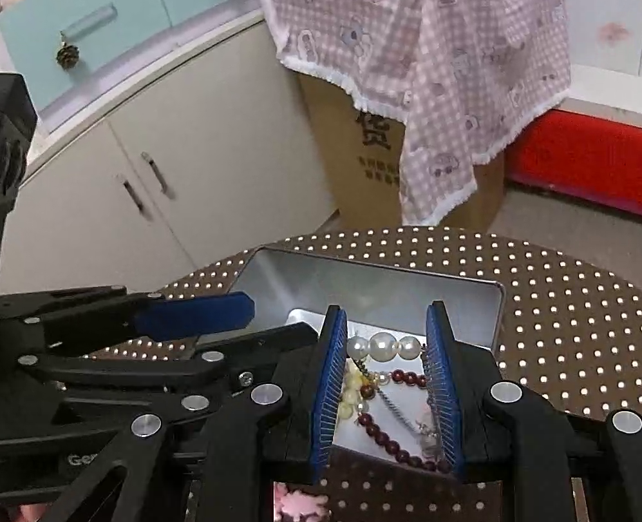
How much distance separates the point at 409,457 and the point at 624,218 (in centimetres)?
128.4

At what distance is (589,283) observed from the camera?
0.723ft

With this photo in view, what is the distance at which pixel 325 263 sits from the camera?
21.7cm

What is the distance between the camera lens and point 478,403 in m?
0.074

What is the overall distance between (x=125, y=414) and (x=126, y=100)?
0.782 meters

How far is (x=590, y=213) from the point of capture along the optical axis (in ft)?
3.570

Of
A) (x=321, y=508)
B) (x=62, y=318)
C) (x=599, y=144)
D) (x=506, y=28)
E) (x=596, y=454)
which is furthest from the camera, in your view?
(x=599, y=144)

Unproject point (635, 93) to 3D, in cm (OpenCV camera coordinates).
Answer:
(94.0, -49.7, 84.2)

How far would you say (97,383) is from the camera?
9.8cm

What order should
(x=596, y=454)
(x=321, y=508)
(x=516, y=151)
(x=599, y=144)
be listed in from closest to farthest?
(x=596, y=454) → (x=321, y=508) → (x=599, y=144) → (x=516, y=151)

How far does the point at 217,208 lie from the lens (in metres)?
0.956

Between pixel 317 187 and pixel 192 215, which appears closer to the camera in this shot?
pixel 192 215

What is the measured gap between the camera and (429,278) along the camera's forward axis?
0.617ft

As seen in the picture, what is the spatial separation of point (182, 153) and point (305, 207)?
0.471 m

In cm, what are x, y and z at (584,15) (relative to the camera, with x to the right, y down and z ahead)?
(84.0, -79.8, 90.3)

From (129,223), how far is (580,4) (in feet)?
4.760

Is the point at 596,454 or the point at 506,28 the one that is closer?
the point at 596,454

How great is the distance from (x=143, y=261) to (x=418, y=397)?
776 millimetres

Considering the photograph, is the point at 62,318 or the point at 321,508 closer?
the point at 62,318

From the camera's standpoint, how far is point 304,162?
1.132 meters

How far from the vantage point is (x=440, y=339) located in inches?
3.84

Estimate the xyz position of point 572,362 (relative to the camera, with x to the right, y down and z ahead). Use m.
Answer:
(0.143, 0.063, 0.193)

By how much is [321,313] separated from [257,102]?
0.801m
